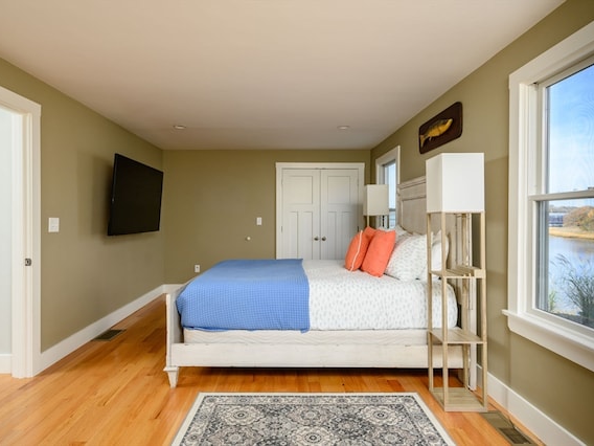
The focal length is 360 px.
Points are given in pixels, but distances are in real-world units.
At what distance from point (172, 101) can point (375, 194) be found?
2597 mm

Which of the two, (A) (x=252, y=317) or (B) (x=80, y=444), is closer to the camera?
(B) (x=80, y=444)

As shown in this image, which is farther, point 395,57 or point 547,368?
point 395,57

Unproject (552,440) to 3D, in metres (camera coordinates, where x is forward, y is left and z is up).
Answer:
(1.86, -1.33, -1.13)

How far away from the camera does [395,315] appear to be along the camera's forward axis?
2.58 metres

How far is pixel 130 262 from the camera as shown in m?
4.49

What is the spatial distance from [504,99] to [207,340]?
2.58 m

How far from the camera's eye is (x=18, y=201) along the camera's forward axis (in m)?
2.66

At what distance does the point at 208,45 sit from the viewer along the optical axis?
2229mm

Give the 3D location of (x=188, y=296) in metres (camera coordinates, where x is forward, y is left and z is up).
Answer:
(2.55, 0.78, -0.53)

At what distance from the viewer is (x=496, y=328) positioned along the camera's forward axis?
2.38 m

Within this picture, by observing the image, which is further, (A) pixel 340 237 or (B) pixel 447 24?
(A) pixel 340 237

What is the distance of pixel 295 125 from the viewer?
4.12m

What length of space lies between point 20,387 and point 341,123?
370 cm

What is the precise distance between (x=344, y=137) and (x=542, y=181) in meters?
2.96

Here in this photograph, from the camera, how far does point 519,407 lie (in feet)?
6.94

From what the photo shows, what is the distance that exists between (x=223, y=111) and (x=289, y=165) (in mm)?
2175

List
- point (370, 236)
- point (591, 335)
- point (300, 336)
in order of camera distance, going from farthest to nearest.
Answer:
point (370, 236) → point (300, 336) → point (591, 335)

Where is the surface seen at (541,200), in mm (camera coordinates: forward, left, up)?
(2026, -1384, 127)

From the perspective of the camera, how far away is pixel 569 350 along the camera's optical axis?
174cm

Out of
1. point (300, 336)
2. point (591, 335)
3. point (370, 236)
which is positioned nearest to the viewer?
point (591, 335)

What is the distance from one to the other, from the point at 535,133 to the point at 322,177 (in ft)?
12.3

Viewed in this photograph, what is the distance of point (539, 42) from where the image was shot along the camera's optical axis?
78.6 inches
